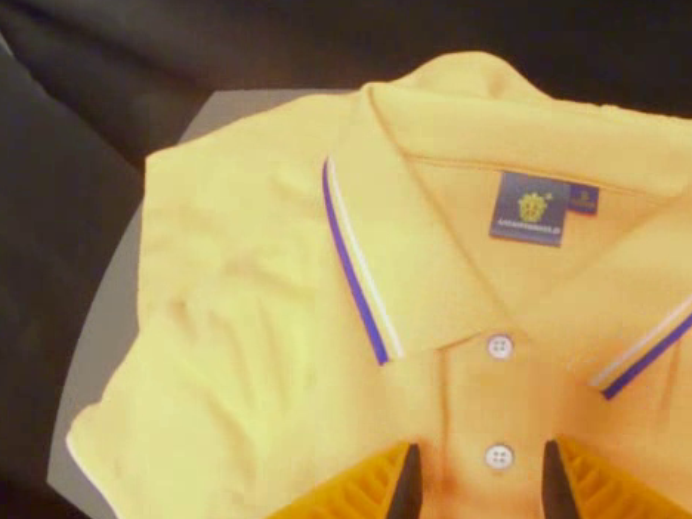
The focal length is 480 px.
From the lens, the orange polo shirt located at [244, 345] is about 7.7 in away.
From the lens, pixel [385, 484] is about 4.6 in away.
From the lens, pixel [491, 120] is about 7.5 in away.
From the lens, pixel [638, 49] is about 16.7 in away.
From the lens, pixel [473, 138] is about 7.6 in away.
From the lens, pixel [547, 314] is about 6.0 in away.
